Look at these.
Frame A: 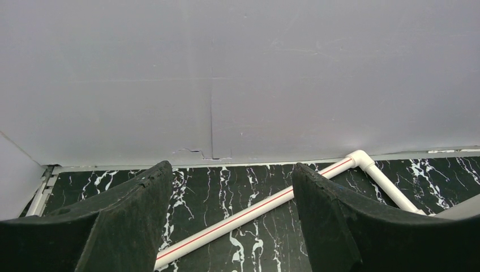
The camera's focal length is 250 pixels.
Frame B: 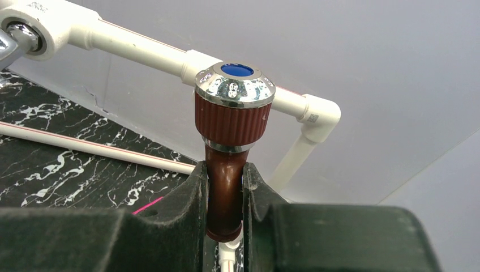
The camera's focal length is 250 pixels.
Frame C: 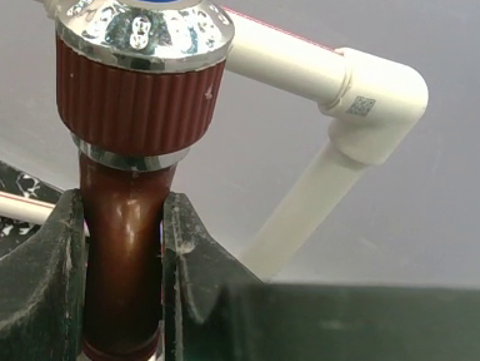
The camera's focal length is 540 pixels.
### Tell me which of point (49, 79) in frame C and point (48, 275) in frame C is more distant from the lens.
Point (49, 79) in frame C.

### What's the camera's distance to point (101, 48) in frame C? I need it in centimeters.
9.9 centimetres.

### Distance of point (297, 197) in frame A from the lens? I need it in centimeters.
13.7 centimetres.

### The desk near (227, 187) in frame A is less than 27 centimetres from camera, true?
No.

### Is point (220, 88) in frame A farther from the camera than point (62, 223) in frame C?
Yes.

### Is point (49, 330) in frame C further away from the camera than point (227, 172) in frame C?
No.

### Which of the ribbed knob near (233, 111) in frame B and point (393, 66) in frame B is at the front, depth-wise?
The ribbed knob near (233, 111) in frame B.

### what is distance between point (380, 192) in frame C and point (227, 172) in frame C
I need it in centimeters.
16.8 centimetres.

